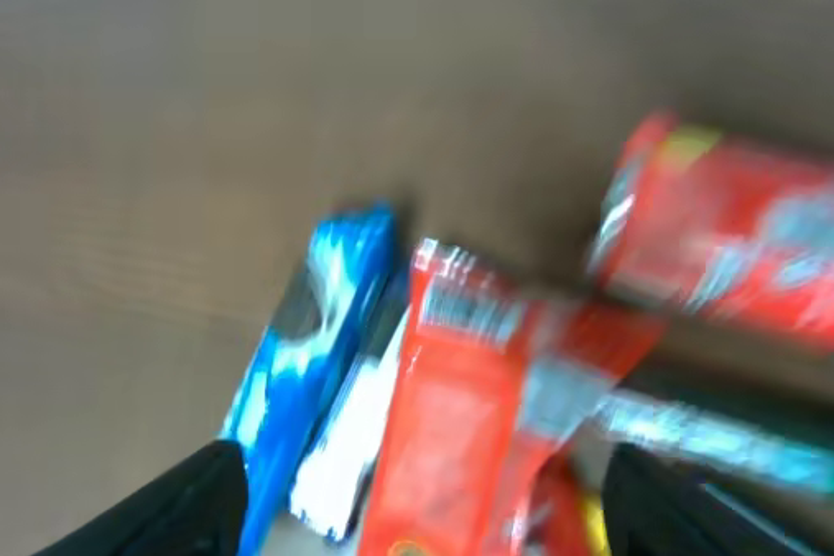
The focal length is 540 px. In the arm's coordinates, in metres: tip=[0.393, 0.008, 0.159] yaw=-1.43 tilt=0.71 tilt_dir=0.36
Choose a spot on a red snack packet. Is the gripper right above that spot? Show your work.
Red snack packet: pixel (499, 393)
Spot straight below the gripper: (474, 434)
Error right in the picture ~ 0.010 m
Error up in the picture ~ 0.016 m
Picture right, in the arm's axes = (cos(yaw), sin(yaw)) = (cos(-1.43), sin(-1.43)) = (0.140, -0.990)
Picture up, in the arm's axes = (-sin(yaw), cos(yaw)) = (0.990, 0.140)
Move = error right * picture right + error up * picture up = 0.010 * (0.140, -0.990) + 0.016 * (0.990, 0.140) = (0.017, -0.008) m
Target = tip + move = (0.393, 0.008) + (0.017, -0.008) = (0.410, 0.000) m
Length of the move = sqrt(0.017**2 + (-0.008)**2) = 0.019 m
Lined up (within 0.02 m)? 0.019 < 0.02, so yes
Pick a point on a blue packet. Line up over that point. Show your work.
Blue packet: pixel (308, 346)
Spot straight below the gripper: (474, 434)
Error right in the picture ~ -0.074 m
Error up in the picture ~ 0.037 m
Picture right, in the arm's axes = (cos(yaw), sin(yaw)) = (cos(-1.43), sin(-1.43)) = (0.140, -0.990)
Picture up, in the arm's axes = (-sin(yaw), cos(yaw)) = (0.990, 0.140)
Move = error right * picture right + error up * picture up = -0.074 * (0.140, -0.990) + 0.037 * (0.990, 0.140) = (0.026, 0.078) m
Target = tip + move = (0.393, 0.008) + (0.026, 0.078) = (0.419, 0.086) m
Length of the move = sqrt(0.026**2 + 0.078**2) = 0.082 m
Already lined up (within 0.02 m)? 0.082 >= 0.02, so no
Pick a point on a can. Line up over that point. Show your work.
Can: pixel (769, 239)
Spot straight below the gripper: (474, 434)
Error right in the picture ~ 0.108 m
Error up in the picture ~ 0.070 m
Picture right, in the arm's axes = (cos(yaw), sin(yaw)) = (cos(-1.43), sin(-1.43)) = (0.140, -0.990)
Picture up, in the arm's axes = (-sin(yaw), cos(yaw)) = (0.990, 0.140)
Move = error right * picture right + error up * picture up = 0.108 * (0.140, -0.990) + 0.070 * (0.990, 0.140) = (0.084, -0.097) m
Target = tip + move = (0.393, 0.008) + (0.084, -0.097) = (0.477, -0.089) m
Length of the move = sqrt(0.084**2 + (-0.097)**2) = 0.128 m
Already lined up (within 0.02 m)? 0.128 >= 0.02, so no
